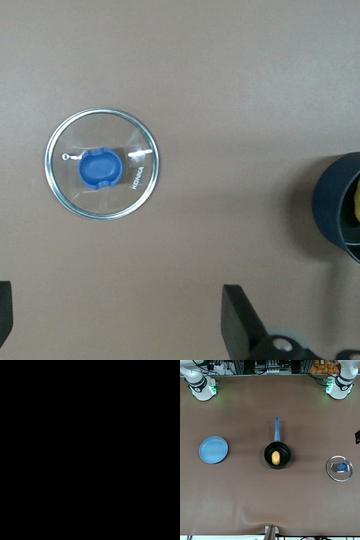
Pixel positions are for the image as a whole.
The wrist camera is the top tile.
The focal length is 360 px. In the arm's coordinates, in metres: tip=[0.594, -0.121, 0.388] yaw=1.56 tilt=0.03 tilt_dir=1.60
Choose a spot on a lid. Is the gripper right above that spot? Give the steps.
Lid: pixel (102, 165)
Going straight down, the gripper lands at: (127, 188)
Error right in the image: about -0.032 m
Error up in the image: about 0.042 m
Image right, in the arm's axes = (cos(yaw), sin(yaw)) = (cos(1.56), sin(1.56)) = (0.011, 1.000)
Image up, in the arm's axes = (-sin(yaw), cos(yaw)) = (-1.000, 0.011)
Move = error right * image right + error up * image up = -0.032 * (0.011, 1.000) + 0.042 * (-1.000, 0.011) = (-0.042, -0.032) m
Target = tip + move = (0.594, -0.121) + (-0.042, -0.032) = (0.552, -0.153) m
Distance to move = sqrt((-0.042)^2 + (-0.032)^2) = 0.053 m
Lined up (within 0.02 m)? 0.053 >= 0.02, so no
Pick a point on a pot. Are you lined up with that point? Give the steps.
Pot: pixel (335, 203)
Going straight down, the gripper lands at: (127, 188)
Error right in the image: about 0.295 m
Error up in the image: about -0.019 m
Image right, in the arm's axes = (cos(yaw), sin(yaw)) = (cos(1.56), sin(1.56)) = (0.011, 1.000)
Image up, in the arm's axes = (-sin(yaw), cos(yaw)) = (-1.000, 0.011)
Move = error right * image right + error up * image up = 0.295 * (0.011, 1.000) + (-0.019) * (-1.000, 0.011) = (0.022, 0.295) m
Target = tip + move = (0.594, -0.121) + (0.022, 0.295) = (0.616, 0.174) m
Distance to move = sqrt(0.022^2 + 0.295^2) = 0.296 m
Lined up (within 0.02 m)? 0.296 >= 0.02, so no
